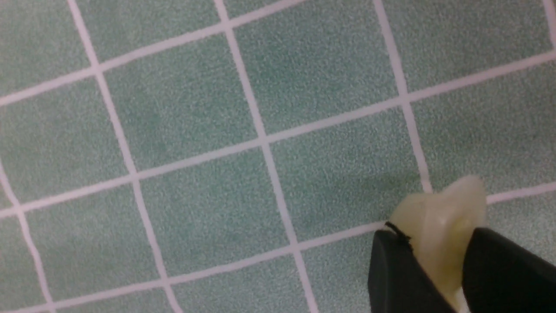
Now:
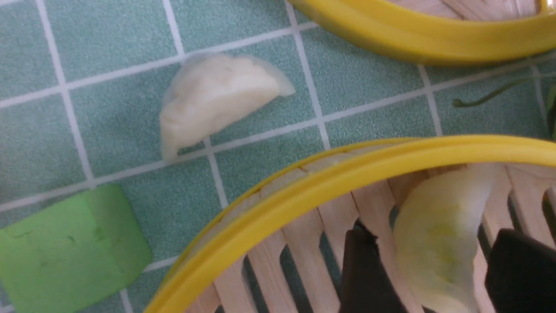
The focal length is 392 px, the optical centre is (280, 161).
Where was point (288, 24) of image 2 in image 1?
out of view
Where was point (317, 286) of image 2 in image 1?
out of view
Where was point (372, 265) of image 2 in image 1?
on the gripper
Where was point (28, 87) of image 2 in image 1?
out of view
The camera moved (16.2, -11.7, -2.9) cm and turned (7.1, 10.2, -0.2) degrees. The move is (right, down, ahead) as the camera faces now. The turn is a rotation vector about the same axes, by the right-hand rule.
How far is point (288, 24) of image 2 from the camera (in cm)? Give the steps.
In image 1: out of view, so can't triangulate
Depth by eye: about 16.8 cm
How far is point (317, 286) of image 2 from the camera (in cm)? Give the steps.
In image 1: out of view, so can't triangulate
Depth by eye: about 14.4 cm
